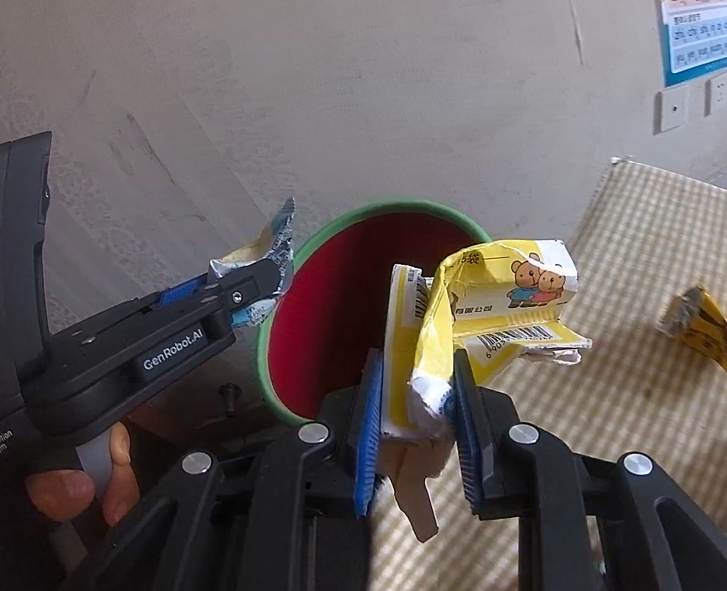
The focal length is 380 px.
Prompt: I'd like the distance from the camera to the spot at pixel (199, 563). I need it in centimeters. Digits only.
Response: 5.0

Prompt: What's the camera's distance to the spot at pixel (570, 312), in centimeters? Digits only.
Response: 25.6

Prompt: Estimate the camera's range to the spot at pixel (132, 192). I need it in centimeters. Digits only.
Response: 44.9

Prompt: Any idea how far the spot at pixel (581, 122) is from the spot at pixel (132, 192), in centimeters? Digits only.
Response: 68.0

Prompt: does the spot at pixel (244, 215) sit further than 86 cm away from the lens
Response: no

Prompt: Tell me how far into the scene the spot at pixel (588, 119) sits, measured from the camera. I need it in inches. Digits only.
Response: 18.7

